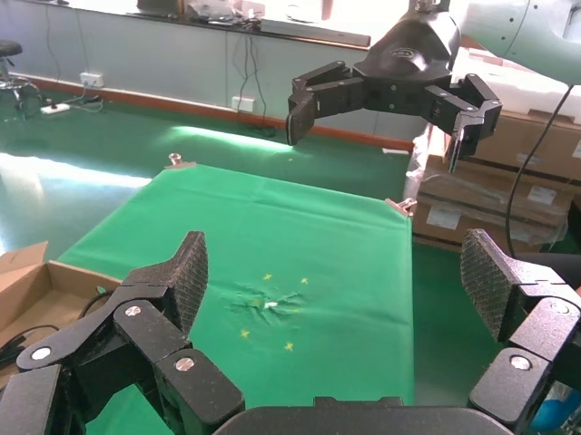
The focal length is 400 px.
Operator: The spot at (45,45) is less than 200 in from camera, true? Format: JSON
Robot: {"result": true}
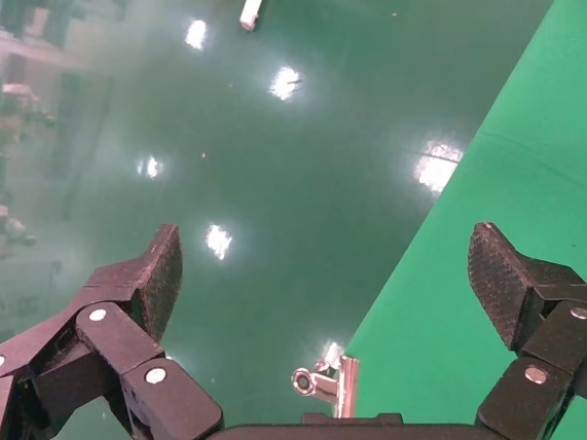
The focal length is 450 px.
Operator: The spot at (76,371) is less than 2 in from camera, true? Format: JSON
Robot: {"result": false}
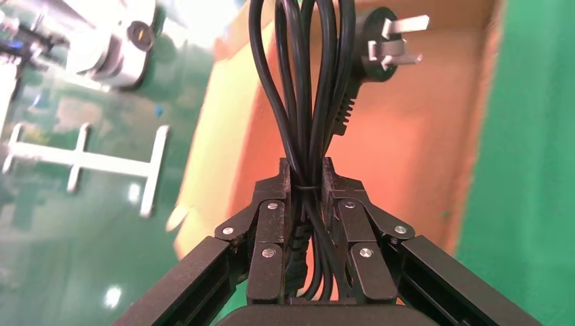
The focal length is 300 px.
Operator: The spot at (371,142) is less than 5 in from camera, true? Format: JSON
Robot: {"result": false}
